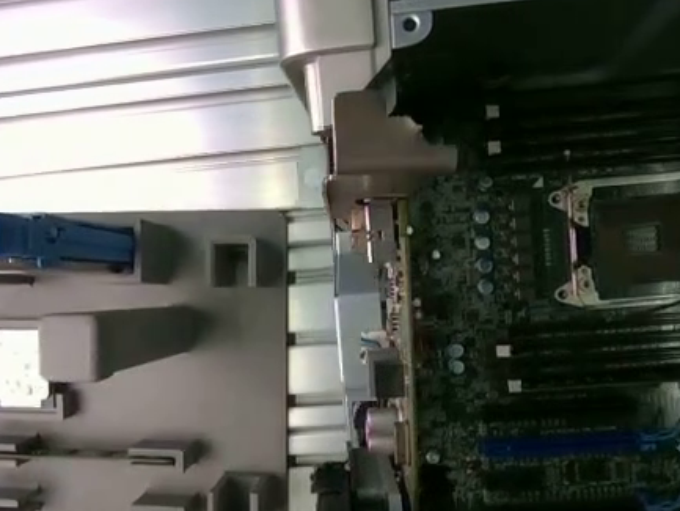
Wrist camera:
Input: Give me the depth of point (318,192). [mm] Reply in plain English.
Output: The camera sees point (318,192) at a depth of 400 mm.
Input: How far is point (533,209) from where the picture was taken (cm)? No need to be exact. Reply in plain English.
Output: From the viewpoint of this photo, point (533,209) is 36 cm away.
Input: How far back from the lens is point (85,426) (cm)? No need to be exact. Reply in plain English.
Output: Relative to the camera, point (85,426) sits at a depth of 40 cm.
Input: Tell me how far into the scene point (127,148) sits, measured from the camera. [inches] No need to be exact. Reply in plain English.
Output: Point (127,148) sits 16 in from the camera.
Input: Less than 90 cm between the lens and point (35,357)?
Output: Yes
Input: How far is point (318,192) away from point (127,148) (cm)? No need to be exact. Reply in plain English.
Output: A straight line from point (318,192) to point (127,148) would be 13 cm long.
